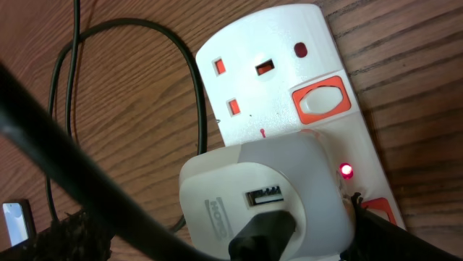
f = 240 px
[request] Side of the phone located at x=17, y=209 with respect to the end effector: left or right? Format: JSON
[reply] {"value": "left"}
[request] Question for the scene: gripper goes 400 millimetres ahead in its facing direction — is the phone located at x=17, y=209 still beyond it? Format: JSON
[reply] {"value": false}
